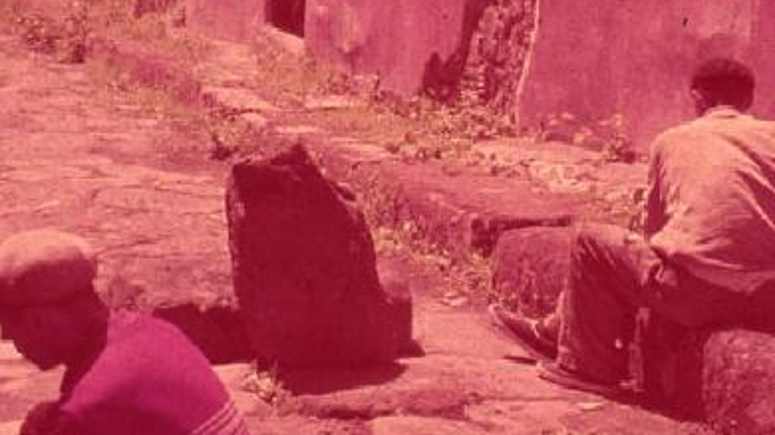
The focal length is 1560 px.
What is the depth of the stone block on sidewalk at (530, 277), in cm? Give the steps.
Endpoints: (533, 226), (534, 317)
True size ≈ 31.1 cm
Apparent size = √((534 − 533)² + (317 − 226)²) = 91 px
Distance from the camera = focal length × true size / apparent size = 1560 × 31.1 / 91 = 533.1 cm
